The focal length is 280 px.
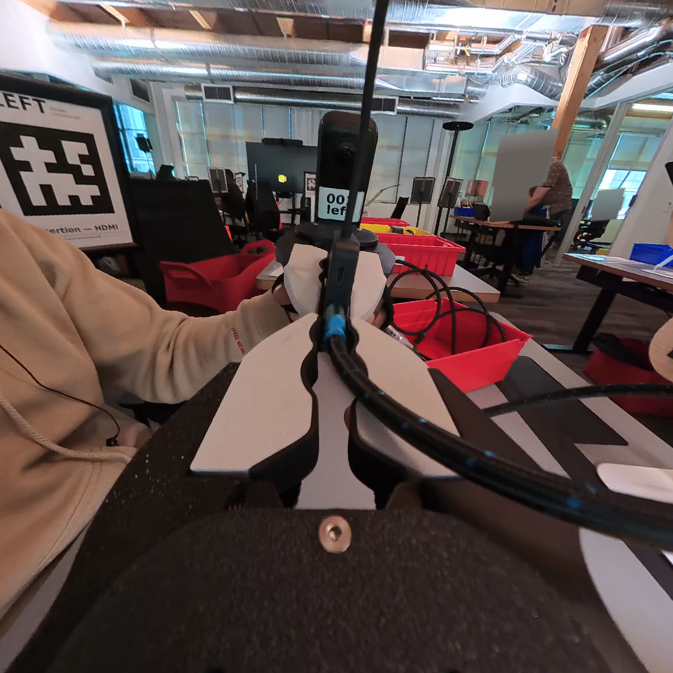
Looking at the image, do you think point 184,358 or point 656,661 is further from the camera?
point 184,358

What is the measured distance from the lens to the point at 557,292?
3.67m

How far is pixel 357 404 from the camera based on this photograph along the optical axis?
82mm

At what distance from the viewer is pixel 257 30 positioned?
167.92 inches

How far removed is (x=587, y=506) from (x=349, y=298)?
0.12 meters

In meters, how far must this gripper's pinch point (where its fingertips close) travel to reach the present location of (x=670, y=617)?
0.40

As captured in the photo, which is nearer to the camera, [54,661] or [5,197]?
[54,661]

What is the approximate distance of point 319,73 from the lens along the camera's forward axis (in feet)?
15.58

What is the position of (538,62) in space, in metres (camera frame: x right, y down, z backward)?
(2.931, -3.980, -4.102)

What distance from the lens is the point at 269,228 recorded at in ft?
11.32

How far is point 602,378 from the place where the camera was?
177.0 cm

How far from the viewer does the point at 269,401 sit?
0.08 meters

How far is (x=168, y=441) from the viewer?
0.225 feet

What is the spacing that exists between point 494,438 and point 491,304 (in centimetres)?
347.2

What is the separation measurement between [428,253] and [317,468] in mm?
837

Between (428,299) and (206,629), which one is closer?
(206,629)

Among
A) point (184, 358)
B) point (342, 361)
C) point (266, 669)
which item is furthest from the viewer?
point (184, 358)

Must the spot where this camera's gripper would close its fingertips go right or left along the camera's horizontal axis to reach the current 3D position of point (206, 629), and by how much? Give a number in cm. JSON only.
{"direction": "left", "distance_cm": 1.7}

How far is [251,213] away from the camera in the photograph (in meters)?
4.01

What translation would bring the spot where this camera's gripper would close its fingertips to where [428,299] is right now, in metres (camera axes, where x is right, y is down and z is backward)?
(0.210, -0.077, -0.499)

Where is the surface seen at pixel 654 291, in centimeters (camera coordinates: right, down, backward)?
(167.7, -23.6, -149.0)

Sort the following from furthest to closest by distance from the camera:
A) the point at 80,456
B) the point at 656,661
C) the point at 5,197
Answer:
the point at 5,197, the point at 80,456, the point at 656,661

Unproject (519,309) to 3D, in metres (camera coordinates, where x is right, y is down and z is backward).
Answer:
(1.967, -0.287, -3.027)

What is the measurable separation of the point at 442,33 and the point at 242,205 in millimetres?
3909

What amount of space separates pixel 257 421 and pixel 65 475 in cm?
35.9

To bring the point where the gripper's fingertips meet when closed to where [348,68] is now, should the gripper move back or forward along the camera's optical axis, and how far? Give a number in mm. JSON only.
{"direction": "forward", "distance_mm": 4511}
